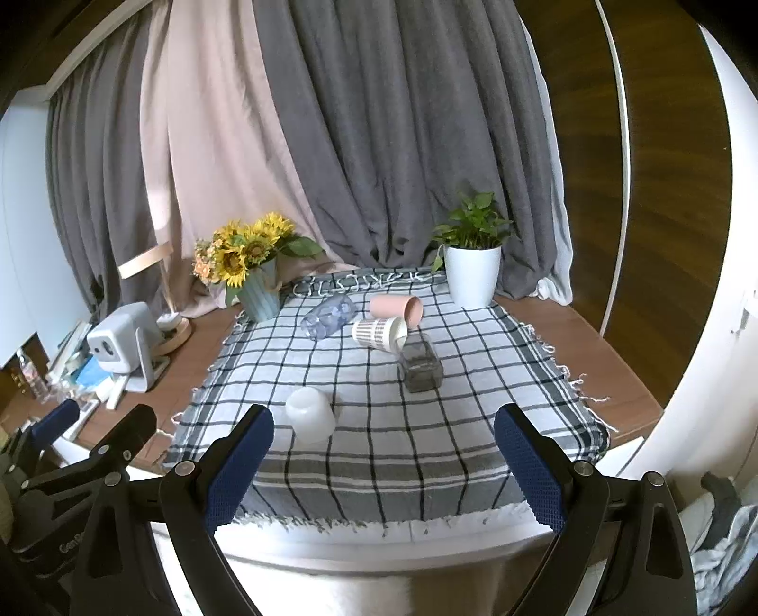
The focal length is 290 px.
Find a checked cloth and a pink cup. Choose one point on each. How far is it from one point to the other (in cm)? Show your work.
Checked cloth: at (401, 456), depth ≈ 36.4 cm
Pink cup: at (385, 306), depth ≈ 62.8 cm
Offset across the image ≈ 21.7 cm
Depth offset = 62.8 - 36.4 = 26.4 cm
Total distance = √(offset across the image² + depth offset²) = √(21.7² + 26.4²) = 34.2 cm
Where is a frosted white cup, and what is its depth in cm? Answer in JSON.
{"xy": [309, 409], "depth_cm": 37.7}
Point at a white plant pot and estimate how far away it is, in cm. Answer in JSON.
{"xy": [472, 270], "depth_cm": 62.2}
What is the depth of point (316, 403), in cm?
38.4
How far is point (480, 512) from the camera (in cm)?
36.0
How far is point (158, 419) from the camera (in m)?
0.445
